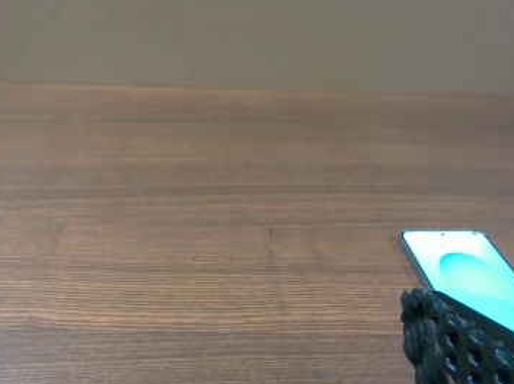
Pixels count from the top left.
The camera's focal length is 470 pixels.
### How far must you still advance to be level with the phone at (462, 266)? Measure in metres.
about 0.202 m

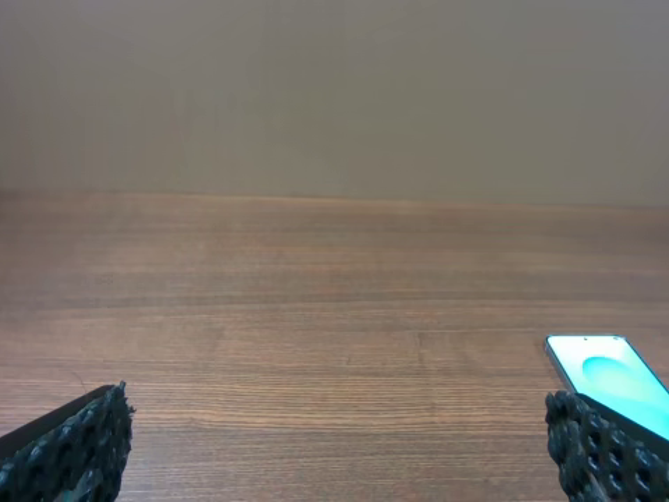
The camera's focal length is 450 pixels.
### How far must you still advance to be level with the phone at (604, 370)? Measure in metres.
about 0.201 m

